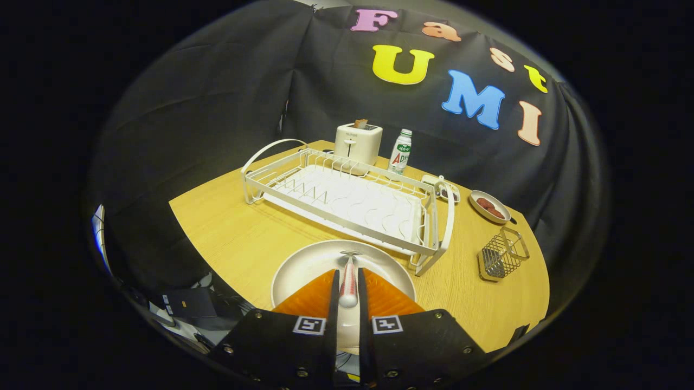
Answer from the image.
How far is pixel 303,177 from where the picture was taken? Approx. 50.6 centimetres
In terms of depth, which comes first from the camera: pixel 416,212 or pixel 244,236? Pixel 244,236
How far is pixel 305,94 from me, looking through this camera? Approx. 81.5 centimetres
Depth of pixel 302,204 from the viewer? Approx. 30.5 centimetres
